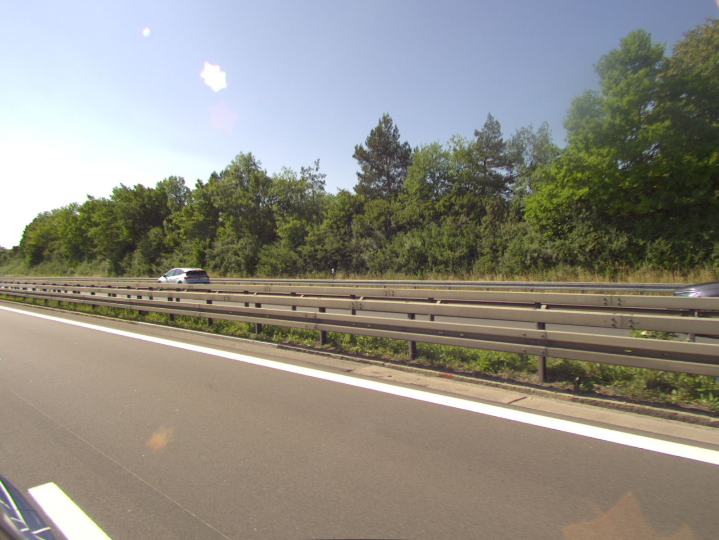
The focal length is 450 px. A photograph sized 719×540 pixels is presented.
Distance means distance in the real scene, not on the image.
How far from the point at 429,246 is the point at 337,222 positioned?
361 inches

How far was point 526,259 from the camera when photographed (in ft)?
78.4

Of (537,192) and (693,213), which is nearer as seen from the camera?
(693,213)

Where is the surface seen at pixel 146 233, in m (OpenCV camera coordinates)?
(-27.41, -4.53, 57.84)

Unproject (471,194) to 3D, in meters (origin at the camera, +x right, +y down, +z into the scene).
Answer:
(7.11, -4.67, 28.38)

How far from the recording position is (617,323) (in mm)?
5040

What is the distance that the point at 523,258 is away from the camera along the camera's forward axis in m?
24.1

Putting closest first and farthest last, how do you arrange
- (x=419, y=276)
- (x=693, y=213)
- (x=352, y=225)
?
(x=693, y=213) → (x=419, y=276) → (x=352, y=225)

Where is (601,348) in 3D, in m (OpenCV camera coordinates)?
(2.67, 0.84, 4.95)

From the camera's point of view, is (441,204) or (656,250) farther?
(441,204)

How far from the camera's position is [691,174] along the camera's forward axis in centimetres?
1960

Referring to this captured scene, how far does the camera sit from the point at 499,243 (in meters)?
26.0

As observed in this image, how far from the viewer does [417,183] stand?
33.4m

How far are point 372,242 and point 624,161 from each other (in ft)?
52.2

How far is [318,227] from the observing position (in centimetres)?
3710

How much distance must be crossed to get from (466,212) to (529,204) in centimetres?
444

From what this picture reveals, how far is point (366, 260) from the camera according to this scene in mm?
31735

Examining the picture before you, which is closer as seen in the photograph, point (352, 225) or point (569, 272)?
point (569, 272)

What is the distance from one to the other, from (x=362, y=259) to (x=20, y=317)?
20609 mm

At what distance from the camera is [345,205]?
35495mm

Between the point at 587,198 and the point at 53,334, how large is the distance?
22334 mm

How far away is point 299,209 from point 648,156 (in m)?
26.1

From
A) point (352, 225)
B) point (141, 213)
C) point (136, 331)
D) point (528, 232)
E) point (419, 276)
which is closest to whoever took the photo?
point (136, 331)
